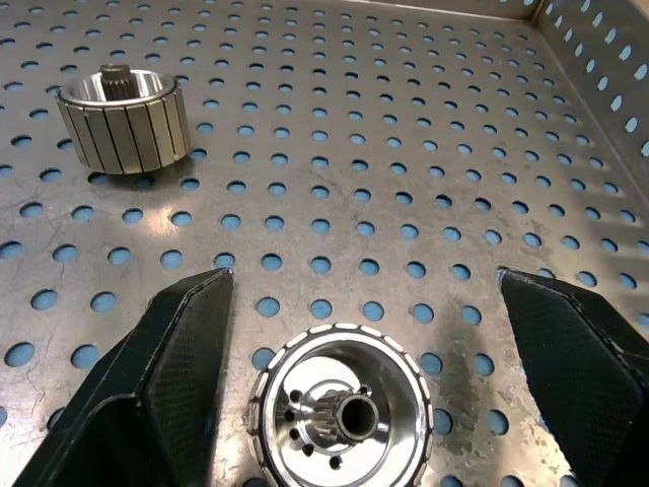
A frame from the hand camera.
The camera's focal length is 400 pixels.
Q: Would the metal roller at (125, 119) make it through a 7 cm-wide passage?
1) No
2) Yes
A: 2
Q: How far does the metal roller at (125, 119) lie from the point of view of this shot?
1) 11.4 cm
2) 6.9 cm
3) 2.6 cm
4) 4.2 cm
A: 1
